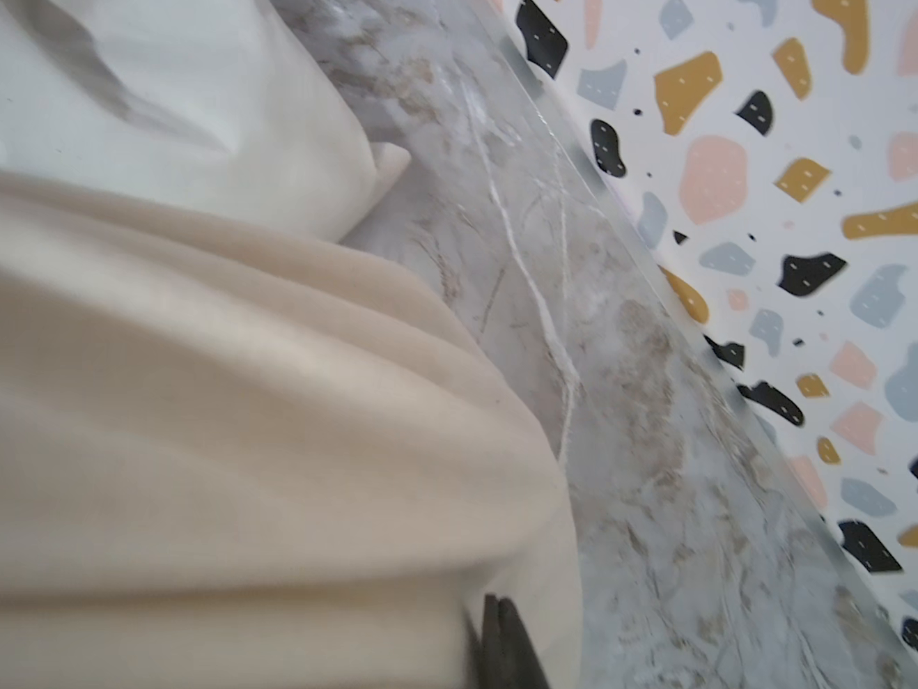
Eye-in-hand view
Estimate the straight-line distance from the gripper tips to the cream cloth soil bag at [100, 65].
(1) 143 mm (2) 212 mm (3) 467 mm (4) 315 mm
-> (2)
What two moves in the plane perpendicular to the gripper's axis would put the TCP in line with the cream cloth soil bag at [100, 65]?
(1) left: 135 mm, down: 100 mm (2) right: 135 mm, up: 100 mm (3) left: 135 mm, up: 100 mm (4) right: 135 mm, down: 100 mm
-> (3)
